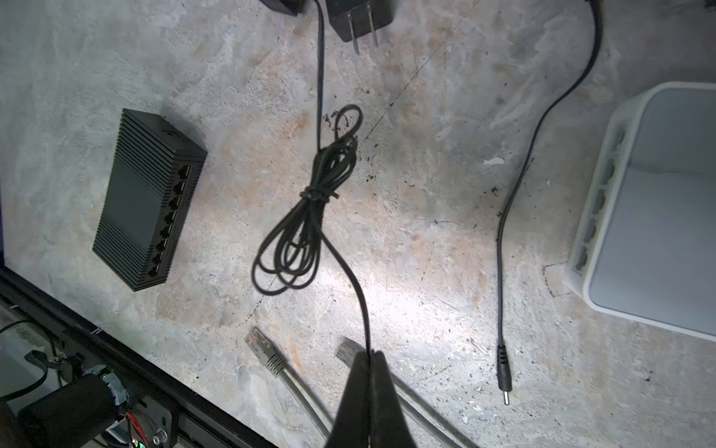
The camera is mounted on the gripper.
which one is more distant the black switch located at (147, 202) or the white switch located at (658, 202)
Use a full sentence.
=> Ranking the black switch located at (147, 202) and the white switch located at (658, 202) by depth, the farther comes out as the black switch.
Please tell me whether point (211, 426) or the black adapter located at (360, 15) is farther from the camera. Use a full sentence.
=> Between the black adapter located at (360, 15) and point (211, 426), the one that lies farther from the camera is point (211, 426).
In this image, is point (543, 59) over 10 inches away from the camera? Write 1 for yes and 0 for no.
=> 0
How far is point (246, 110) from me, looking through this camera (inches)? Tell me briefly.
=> Measured from the camera, point (246, 110) is 8.0 inches away.
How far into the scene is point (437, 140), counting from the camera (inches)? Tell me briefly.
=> The scene depth at point (437, 140) is 6.4 inches.
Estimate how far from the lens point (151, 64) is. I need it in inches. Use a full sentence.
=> The estimated depth of point (151, 64) from the camera is 9.0 inches.
